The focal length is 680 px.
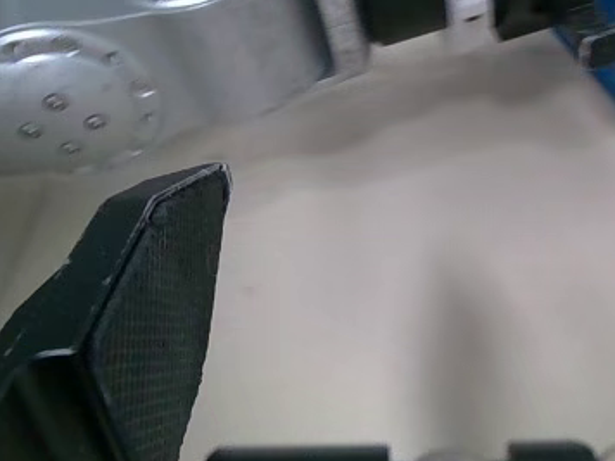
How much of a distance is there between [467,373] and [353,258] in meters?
0.051

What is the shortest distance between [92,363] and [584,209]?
0.611ft

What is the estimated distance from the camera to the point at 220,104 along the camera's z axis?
0.187 metres

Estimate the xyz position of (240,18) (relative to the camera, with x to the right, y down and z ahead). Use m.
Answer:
(-0.016, -0.053, 0.168)

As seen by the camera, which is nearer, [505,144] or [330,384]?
[330,384]

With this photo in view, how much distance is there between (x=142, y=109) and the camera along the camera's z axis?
180 millimetres

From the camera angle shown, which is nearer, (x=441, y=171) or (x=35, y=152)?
(x=35, y=152)

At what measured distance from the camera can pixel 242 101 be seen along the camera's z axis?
0.188 metres

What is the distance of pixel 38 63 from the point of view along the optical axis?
165 mm

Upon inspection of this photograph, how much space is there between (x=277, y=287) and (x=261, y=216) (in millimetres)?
30

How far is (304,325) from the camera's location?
19.8cm

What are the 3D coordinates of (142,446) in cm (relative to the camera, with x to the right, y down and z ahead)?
(-1.7, 2.2, 7.4)

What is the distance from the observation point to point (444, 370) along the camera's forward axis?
7.19 inches

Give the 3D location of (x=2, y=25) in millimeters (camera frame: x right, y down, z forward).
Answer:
(-71, -48, 165)

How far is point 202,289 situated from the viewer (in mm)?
94

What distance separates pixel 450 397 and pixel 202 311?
10.3cm

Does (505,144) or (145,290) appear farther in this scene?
(505,144)

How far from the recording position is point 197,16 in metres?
0.164

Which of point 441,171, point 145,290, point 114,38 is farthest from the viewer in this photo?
point 441,171

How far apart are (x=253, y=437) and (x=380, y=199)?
3.47 inches

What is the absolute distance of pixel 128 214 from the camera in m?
0.081

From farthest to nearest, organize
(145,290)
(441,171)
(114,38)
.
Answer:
(441,171) > (114,38) > (145,290)

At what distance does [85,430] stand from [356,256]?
0.149m
